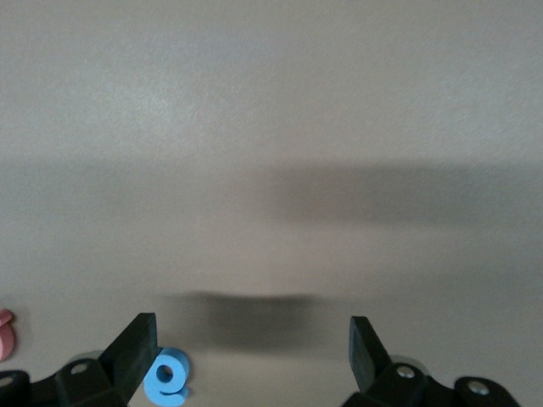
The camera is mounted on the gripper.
Q1. The small blue round letter @ (166, 378) is on the left or the right of the end effector?
A1. left

Q2. As viewed from the wrist camera, by how much is the small blue round letter @ (166, 378) above or below the gripper's line (cm)? Roughly is fine. Just the number. Count down as positive.
A2. 4

Q3. What's the depth to the small blue round letter @ (166, 378) (cm)? Roughly is fine. Just the number.
A3. 19

